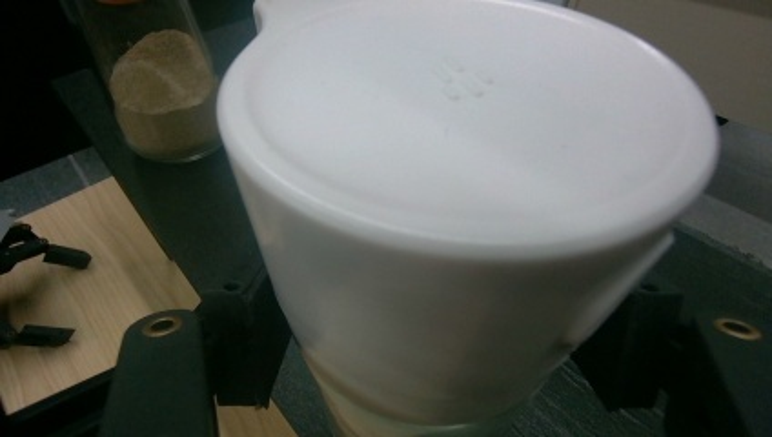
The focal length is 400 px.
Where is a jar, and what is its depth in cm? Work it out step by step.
Pixel: (141, 31)
Opposite edges: (109, 90), (206, 52)
Apparent span = √((206 − 109)² + (90 − 52)²) = 104 px
Actual span ≈ 5.2 cm
Depth = focal length × actual span / apparent span = 400 × 5.2 / 104 = 20.0 cm
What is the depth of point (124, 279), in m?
0.434
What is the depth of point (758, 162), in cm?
150.1
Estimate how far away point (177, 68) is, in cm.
19.7
